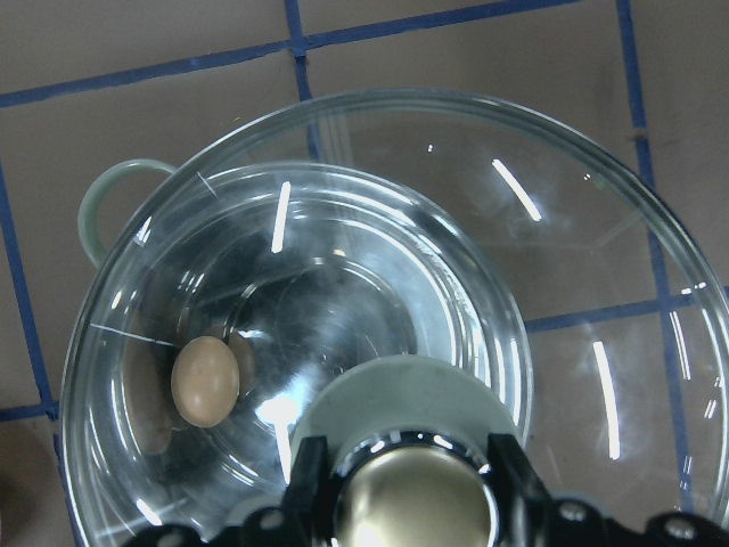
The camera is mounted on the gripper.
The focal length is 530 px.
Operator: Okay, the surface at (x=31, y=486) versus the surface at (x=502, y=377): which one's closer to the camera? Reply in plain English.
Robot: Closer: the surface at (x=502, y=377)
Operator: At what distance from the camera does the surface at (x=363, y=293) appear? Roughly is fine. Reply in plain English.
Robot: It's roughly 288 millimeters from the lens.
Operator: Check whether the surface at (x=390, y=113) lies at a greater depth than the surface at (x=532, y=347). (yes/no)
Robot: No.
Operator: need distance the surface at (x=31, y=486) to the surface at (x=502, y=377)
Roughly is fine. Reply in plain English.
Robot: That's roughly 382 millimeters.
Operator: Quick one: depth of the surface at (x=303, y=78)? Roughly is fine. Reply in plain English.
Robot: About 391 millimeters.
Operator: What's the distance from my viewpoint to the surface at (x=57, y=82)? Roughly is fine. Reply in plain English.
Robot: The camera is 393 millimeters from the surface at (x=57, y=82).
